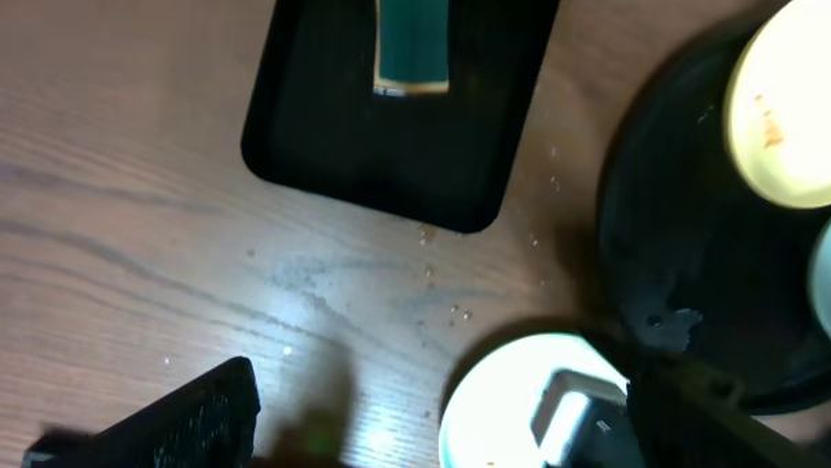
[request] How far is it, along the gripper's heading, from the fingertips to the tray near 407,156 (centimetres)? Roughly is fine. Reply in plain English.
[reply] Around 27 cm to go.
[request] Which way must you shift to be aligned with the tray near 407,156: left or right? Reply in plain English.
[reply] My answer: left.
